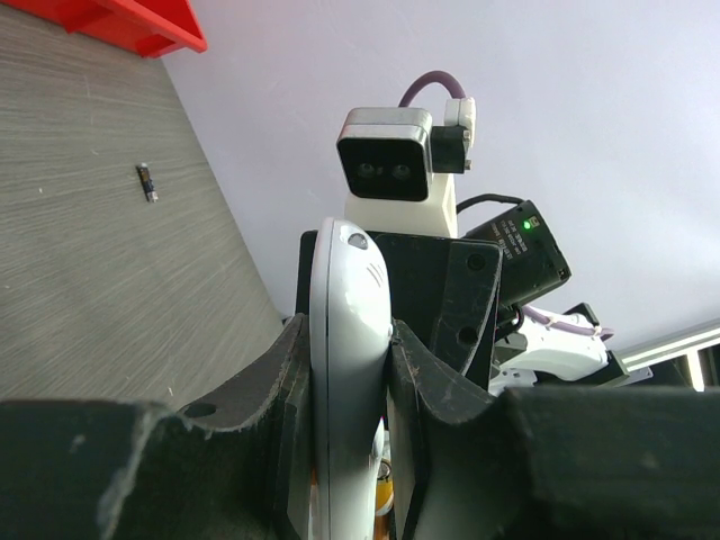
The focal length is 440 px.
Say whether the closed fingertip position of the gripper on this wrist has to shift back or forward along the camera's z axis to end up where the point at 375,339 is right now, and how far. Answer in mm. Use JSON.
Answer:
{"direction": "back", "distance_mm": 46}

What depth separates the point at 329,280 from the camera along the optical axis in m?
0.10

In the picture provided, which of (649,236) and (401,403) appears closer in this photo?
(401,403)

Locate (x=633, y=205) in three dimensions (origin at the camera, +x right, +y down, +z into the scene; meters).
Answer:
(0.450, -0.111, 0.722)

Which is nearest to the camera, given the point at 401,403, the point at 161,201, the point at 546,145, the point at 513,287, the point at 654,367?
the point at 401,403

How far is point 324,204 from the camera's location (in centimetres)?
72.9

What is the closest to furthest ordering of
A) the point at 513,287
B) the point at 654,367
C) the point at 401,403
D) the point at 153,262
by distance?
the point at 401,403 < the point at 513,287 < the point at 153,262 < the point at 654,367

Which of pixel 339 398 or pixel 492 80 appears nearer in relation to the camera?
pixel 339 398

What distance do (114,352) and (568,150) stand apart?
2.249 feet

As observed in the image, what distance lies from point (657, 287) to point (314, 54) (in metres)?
0.69

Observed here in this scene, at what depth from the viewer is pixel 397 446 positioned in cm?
9.7

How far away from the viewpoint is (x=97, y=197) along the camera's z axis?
0.39m

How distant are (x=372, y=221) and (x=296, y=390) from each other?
0.15 metres

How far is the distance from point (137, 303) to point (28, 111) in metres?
0.17

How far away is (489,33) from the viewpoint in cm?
65.7

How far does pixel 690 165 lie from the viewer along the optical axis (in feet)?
2.31

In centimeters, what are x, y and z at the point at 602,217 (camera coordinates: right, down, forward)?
(40.1, -9.1, 72.8)

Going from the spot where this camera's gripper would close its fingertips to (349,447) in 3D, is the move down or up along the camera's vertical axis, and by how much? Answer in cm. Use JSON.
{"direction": "down", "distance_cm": 2.3}

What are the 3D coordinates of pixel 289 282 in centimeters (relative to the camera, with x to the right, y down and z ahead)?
(-12.4, 1.8, 76.6)

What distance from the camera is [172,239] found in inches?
19.31

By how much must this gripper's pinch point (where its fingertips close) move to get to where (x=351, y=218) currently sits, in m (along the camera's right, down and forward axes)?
(-0.002, -0.047, 0.085)

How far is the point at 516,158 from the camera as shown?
0.70 metres

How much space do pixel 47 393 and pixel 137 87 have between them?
40.5 cm

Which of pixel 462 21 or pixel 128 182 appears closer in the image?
pixel 128 182

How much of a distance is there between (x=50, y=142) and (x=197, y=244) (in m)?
0.21

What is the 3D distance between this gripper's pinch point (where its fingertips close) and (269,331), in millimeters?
553

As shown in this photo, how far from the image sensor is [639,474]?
3.0 cm
